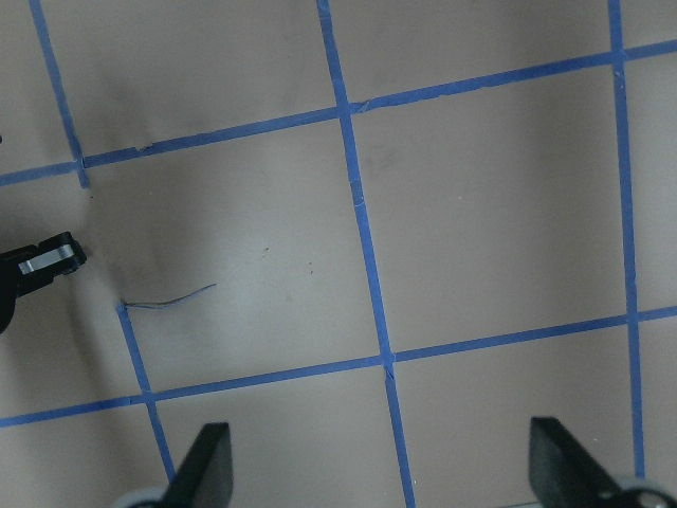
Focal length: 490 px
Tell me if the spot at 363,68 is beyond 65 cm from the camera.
nope
